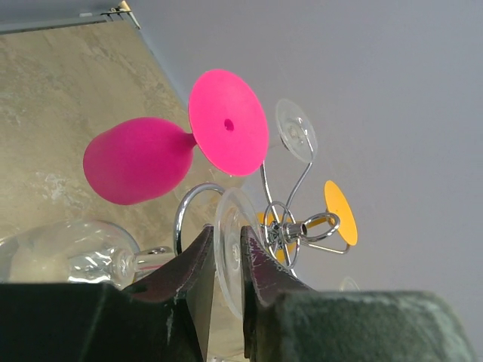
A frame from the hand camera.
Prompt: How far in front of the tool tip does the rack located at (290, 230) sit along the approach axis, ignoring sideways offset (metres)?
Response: Around 0.048 metres forward.

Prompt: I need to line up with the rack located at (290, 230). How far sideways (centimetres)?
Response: Best guess: 4.5 centimetres right.

